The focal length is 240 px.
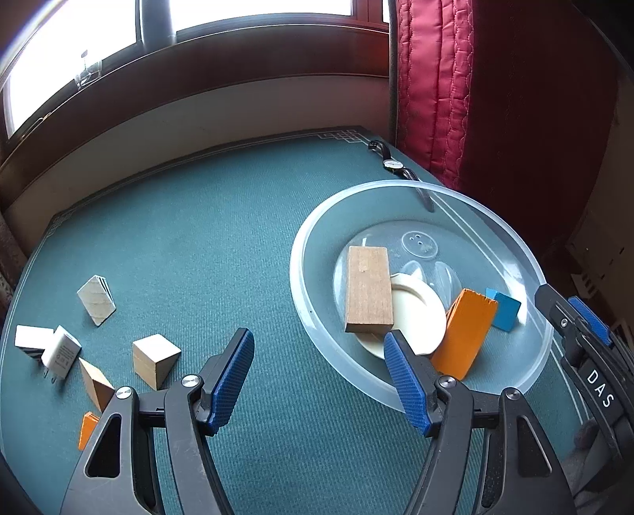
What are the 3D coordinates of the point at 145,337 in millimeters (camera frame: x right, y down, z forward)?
(-132, 53, 148)

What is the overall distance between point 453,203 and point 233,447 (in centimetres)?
29.9

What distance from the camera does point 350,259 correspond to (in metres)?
0.183

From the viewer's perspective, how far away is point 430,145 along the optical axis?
325 mm

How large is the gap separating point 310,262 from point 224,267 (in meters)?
0.083

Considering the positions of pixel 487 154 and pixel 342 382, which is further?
pixel 487 154

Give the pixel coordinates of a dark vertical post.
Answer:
(157, 20)

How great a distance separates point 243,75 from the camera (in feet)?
1.046

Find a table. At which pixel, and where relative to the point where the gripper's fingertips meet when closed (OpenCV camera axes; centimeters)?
(222,221), offset (-10.4, -8.7, 12.2)

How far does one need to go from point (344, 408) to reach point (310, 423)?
0.075ft

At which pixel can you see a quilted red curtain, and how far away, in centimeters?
(475, 91), 20.0 centimeters

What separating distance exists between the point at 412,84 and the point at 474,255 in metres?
0.298

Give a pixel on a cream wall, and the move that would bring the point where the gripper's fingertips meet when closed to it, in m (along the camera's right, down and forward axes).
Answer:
(197,111), offset (-0.218, -0.324, 0.209)

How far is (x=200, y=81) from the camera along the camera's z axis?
297 millimetres

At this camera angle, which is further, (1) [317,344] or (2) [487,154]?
(2) [487,154]

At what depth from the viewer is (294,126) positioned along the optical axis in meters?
0.430

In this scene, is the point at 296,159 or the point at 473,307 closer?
the point at 473,307

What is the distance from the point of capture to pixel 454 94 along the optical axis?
22.7 centimetres

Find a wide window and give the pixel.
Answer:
[253, 10]

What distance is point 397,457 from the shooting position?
4.28 inches

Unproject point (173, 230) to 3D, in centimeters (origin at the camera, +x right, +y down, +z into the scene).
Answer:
(-16.7, -4.5, 24.6)

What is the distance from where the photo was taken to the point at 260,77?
0.332 meters
